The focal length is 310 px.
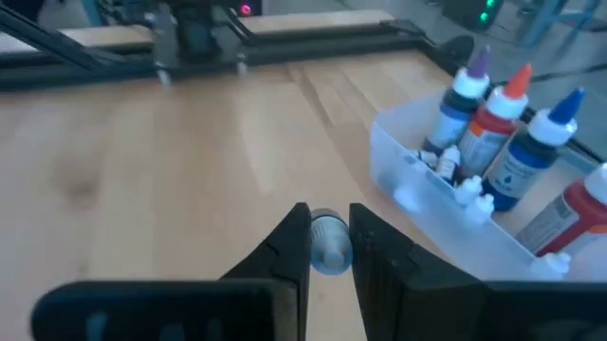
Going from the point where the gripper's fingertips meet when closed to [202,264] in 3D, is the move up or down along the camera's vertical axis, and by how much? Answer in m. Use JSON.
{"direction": "down", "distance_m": 0.056}

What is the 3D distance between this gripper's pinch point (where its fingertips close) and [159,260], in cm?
18.5

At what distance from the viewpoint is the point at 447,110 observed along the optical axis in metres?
0.297

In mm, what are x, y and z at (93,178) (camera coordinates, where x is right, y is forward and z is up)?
(-202, 291, -9)

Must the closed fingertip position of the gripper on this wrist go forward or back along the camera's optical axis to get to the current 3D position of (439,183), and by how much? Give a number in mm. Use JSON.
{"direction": "forward", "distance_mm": 136}

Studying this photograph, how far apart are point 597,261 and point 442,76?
31.1cm

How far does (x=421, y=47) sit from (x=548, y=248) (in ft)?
1.303

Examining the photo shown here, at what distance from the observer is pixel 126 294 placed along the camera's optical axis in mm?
33

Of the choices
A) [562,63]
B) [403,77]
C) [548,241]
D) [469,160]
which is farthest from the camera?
[562,63]

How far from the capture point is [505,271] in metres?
0.228

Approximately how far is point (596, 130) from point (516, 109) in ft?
6.839

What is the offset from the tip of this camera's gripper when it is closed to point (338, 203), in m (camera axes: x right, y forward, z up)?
(0.023, 0.178, -0.013)

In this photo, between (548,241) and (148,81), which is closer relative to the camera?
(548,241)

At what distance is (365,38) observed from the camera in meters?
0.513

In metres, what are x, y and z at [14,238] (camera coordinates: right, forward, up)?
(-0.232, 0.243, -0.056)

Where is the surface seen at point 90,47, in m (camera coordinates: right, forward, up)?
(-0.274, 0.390, 0.158)

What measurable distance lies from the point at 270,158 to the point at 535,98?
2510 mm

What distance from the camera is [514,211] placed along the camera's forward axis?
0.288m

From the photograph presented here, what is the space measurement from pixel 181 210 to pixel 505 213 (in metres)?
0.301

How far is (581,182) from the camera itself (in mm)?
219

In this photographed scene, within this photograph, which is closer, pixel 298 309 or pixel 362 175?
pixel 298 309

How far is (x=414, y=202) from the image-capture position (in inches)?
10.91

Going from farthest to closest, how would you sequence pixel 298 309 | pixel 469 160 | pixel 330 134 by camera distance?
pixel 330 134 > pixel 469 160 > pixel 298 309

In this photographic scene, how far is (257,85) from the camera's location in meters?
0.422

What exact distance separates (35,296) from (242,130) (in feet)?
0.750

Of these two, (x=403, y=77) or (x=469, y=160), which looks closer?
(x=469, y=160)

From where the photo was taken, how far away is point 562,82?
232.3cm
